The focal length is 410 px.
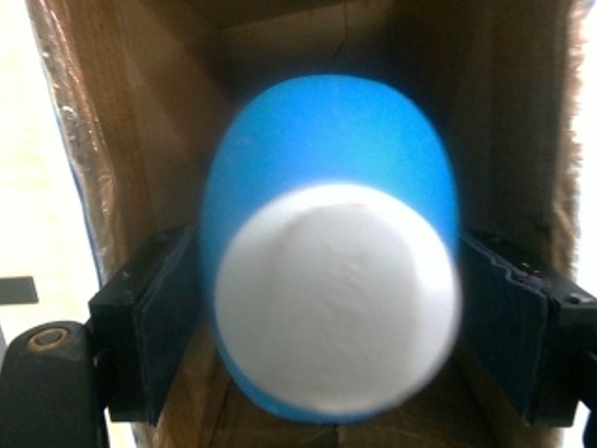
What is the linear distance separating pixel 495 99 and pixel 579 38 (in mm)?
28

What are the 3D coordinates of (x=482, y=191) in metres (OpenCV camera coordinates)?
(0.042, -0.008, 0.095)

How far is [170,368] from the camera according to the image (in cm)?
7.8

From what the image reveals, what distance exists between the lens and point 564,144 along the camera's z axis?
0.255 feet

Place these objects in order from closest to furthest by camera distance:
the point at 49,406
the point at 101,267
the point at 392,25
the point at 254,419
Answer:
1. the point at 49,406
2. the point at 101,267
3. the point at 254,419
4. the point at 392,25

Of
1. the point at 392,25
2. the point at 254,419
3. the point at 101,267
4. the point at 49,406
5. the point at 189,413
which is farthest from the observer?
the point at 392,25

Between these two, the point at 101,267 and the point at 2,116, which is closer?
the point at 101,267

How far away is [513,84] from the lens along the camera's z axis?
0.092 metres

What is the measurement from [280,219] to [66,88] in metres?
0.054

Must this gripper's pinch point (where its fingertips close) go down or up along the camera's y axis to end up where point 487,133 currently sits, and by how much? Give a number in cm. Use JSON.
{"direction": "up", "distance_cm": 3.1}

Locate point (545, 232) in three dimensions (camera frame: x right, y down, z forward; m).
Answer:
(0.043, 0.001, 0.072)

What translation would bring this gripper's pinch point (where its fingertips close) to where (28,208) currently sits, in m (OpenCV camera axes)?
(-0.195, -0.019, 0.162)

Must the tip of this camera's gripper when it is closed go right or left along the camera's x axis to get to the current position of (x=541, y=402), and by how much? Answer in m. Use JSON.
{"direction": "right", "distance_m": 0.037}

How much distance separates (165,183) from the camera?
4.00 inches

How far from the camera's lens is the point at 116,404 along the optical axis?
0.069 meters

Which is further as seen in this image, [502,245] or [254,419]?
[254,419]

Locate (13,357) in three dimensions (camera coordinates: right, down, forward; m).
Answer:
(-0.044, 0.021, 0.060)

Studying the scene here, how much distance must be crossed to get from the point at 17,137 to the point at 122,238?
0.250 metres

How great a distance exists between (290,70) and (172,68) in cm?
10.6

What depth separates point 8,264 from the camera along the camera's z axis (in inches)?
11.37

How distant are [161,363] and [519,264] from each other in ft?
0.225

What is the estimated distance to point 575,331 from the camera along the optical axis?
0.066 meters

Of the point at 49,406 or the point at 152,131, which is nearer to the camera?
the point at 49,406

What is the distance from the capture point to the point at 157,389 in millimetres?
72

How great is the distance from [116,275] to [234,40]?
18.6 cm

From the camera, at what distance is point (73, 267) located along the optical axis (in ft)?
0.920

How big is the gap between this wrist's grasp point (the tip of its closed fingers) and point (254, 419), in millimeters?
61
